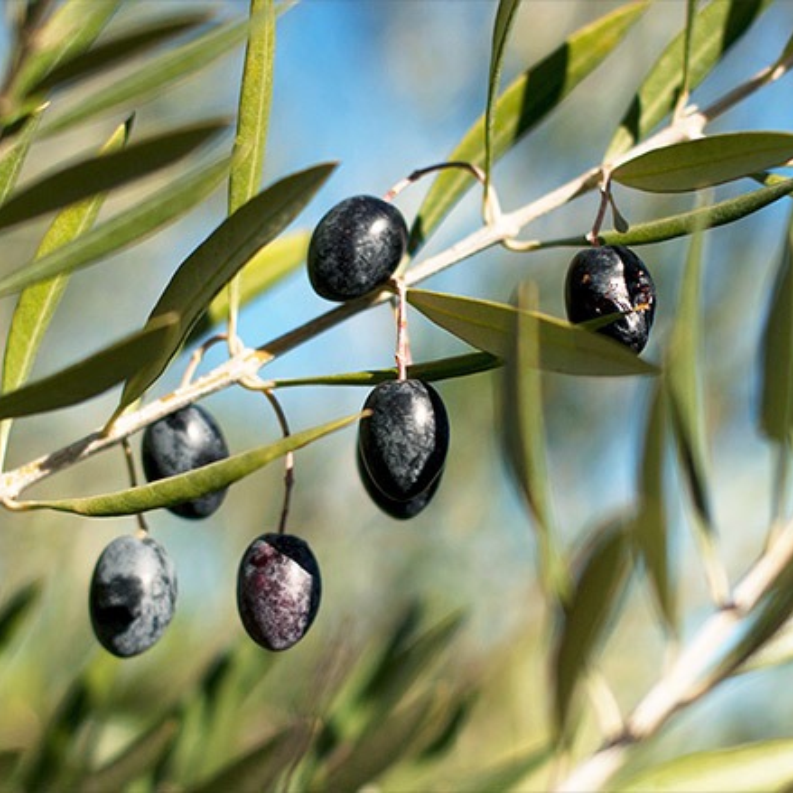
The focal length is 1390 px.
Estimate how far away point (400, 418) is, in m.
0.210
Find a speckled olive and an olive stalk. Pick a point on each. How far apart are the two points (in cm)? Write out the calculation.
Speckled olive: at (132, 595), depth ≈ 24.7 cm
Olive stalk: at (176, 398), depth ≈ 21.6 cm
Gap in the image plane ≈ 3.7 cm
Depth gap = 24.7 - 21.6 = 3.1 cm
Total distance = √(gap in the image plane² + depth gap²) = √(3.7² + 3.1²) = 4.8 cm
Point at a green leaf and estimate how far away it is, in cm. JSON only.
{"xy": [188, 479], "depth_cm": 18.8}
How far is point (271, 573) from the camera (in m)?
0.234
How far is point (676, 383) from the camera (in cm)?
16.7
